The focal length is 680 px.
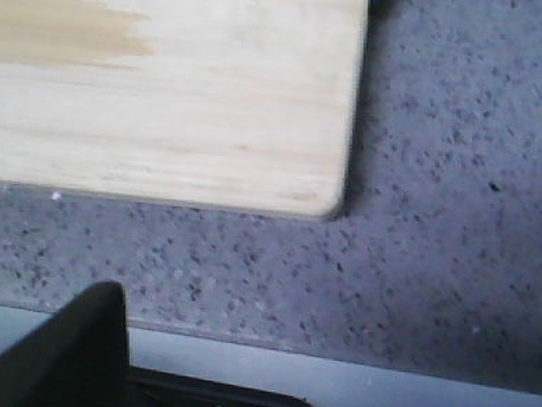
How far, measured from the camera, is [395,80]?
0.251 metres

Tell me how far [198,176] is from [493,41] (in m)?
0.121

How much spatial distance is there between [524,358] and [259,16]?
15.0 cm

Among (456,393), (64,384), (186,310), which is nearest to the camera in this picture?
(64,384)

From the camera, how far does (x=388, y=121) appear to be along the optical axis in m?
0.248

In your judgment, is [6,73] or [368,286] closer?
[368,286]

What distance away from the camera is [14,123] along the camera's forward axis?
25.3 centimetres

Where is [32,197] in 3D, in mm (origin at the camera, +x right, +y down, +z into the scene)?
(-86, -3, 263)

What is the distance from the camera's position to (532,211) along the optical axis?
233 mm

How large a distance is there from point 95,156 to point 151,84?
32 millimetres

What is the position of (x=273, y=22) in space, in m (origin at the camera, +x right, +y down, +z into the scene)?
(0.001, -0.066, 0.245)

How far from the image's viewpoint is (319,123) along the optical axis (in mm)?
235

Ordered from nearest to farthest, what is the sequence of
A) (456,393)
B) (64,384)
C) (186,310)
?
(64,384) < (456,393) < (186,310)

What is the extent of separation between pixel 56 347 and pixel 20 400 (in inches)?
0.49

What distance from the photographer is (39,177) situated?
247 mm

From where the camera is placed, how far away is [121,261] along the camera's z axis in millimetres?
252

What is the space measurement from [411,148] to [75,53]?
0.417 ft

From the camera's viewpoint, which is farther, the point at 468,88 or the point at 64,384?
the point at 468,88

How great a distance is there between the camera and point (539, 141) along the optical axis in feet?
0.782

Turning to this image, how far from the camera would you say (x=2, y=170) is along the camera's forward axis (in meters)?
0.250

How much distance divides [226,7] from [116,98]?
0.051m

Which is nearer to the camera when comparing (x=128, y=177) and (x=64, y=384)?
(x=64, y=384)

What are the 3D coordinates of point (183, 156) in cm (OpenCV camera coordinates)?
(-3.0, -1.6, 24.0)
